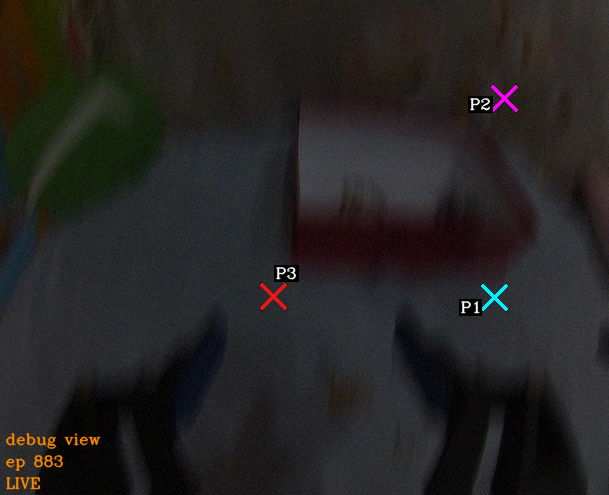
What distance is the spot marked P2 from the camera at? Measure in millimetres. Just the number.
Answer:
365
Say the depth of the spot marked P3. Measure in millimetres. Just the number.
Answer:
268
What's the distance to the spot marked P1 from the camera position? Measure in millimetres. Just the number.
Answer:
279
